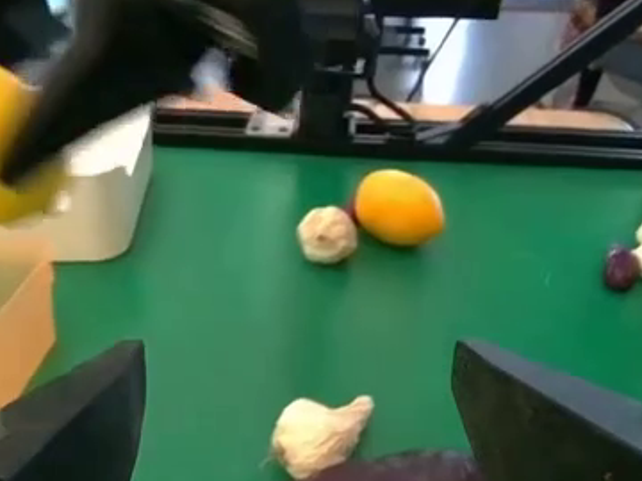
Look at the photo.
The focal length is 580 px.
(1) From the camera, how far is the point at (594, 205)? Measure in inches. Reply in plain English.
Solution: Looks like 22.2 inches.
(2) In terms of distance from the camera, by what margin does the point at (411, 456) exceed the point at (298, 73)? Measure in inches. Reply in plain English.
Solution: It's 2.9 inches farther away.
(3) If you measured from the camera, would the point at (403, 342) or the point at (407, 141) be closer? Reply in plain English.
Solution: Should be the point at (403, 342).
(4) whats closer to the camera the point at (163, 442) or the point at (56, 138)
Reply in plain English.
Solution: The point at (56, 138) is in front.
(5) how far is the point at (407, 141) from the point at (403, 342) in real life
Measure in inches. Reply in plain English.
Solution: 11.9 inches
